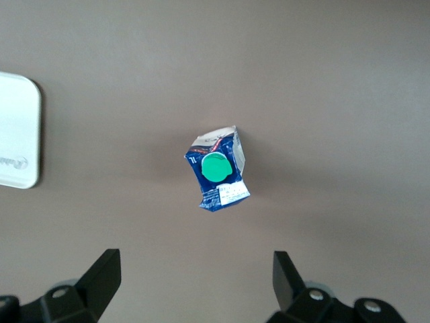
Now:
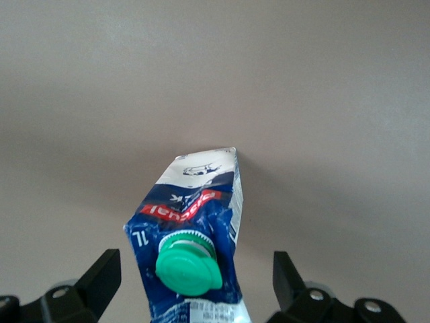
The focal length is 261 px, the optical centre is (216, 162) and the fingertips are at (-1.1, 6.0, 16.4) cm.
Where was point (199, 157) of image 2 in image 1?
[212, 133]
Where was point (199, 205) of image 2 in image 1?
[217, 144]
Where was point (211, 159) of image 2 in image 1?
[220, 132]
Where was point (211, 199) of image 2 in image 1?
[223, 139]
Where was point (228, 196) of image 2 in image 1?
[231, 140]
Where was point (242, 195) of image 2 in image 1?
[244, 156]
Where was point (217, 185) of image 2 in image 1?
[225, 136]
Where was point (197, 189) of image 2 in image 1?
[215, 142]
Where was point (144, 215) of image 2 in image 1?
[192, 151]
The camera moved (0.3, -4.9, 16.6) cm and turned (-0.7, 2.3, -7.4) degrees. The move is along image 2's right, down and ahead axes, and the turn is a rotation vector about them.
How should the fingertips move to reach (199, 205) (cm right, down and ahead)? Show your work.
Match in image 1: (217, 144)
Lens distortion: small
Corrected for the turn = (217, 144) rotated by (0.7, -2.3, 7.4) degrees = (209, 140)
Parallax in y = 140 - 205 = -65 px
Pixels from centre = 140 - 162 = -22 px
Depth = (focal length × move down - pixels from centre × move ahead) / parallax = (261 × (-4.9) - (-22) × 16.6) / (-65) = (-1278.9 - (-365.2)) / (-65) = -913.7 / (-65) = 14.1 cm
Right of the camera = (x - centre x) × depth / focal length = (199 - 216) × 14.1 / 261 = -0.9 cm
Down from the camera = (y - centre y) × depth / focal length = (205 - 162) × 14.1 / 261 = 2.3 cm
Offset = (right, down, depth) - fingertips = (-0.9, 2.3, 14.1) - (-1.1, 6.0, 16.4) = (0.2, -3.7, -2.3) cm
Between the fingers? no
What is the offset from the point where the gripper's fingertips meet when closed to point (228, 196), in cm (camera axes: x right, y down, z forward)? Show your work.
Match in image 1: (231, 140)
Lens distortion: small
Corrected for the turn = (231, 140) rotated by (0.7, -2.3, 7.4) degrees = (223, 138)
Parallax in y = 138 - 196 = -58 px
Pixels from centre = 138 - 162 = -24 px
Depth = (focal length × move down - pixels from centre × move ahead) / parallax = (261 × (-4.9) - (-24) × 16.6) / (-58) = (-1278.9 - (-398.4)) / (-58) = -880.5 / (-58) = 15.2 cm
Right of the camera = (x - centre x) × depth / focal length = (228 - 216) × 15.2 / 261 = 0.7 cm
Down from the camera = (y - centre y) × depth / focal length = (196 - 162) × 15.2 / 261 = 2.0 cm
Offset = (right, down, depth) - fingertips = (0.7, 2.0, 15.2) - (-1.1, 6.0, 16.4) = (1.8, -4.0, -1.2) cm
Between the fingers? no
